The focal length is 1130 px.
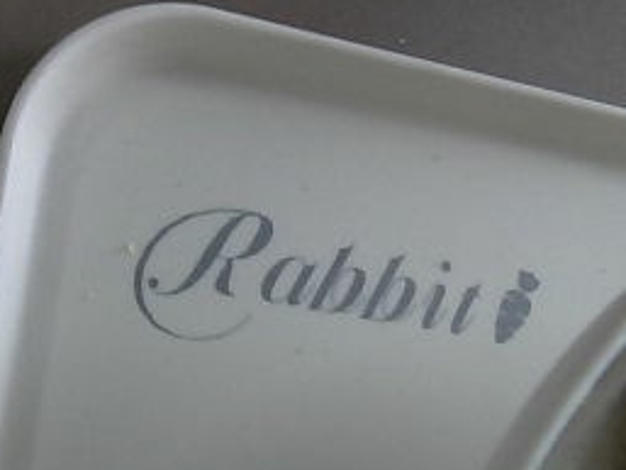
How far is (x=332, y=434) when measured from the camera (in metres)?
0.23

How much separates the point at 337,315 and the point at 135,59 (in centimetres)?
6.6

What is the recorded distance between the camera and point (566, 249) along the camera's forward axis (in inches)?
10.05

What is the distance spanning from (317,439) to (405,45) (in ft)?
0.29

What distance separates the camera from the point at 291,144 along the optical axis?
0.24 m

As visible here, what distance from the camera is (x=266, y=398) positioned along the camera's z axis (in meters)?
0.23

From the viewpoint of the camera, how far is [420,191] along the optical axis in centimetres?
24.5

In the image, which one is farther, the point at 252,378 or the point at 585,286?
the point at 585,286

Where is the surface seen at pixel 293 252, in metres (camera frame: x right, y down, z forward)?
(-0.004, 0.004, 0.232)

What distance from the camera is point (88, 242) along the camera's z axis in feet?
0.72

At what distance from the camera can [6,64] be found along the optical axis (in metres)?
0.22

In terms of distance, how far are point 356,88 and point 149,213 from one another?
0.05m

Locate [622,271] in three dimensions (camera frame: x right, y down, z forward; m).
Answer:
(0.071, 0.008, 0.260)

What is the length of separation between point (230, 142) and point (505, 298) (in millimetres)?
69

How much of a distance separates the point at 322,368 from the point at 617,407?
0.250 feet

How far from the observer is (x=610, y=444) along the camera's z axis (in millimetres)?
167

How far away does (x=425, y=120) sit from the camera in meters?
0.25

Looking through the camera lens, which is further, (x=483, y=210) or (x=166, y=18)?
(x=483, y=210)

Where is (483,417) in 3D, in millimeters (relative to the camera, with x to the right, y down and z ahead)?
(36, 39, 241)
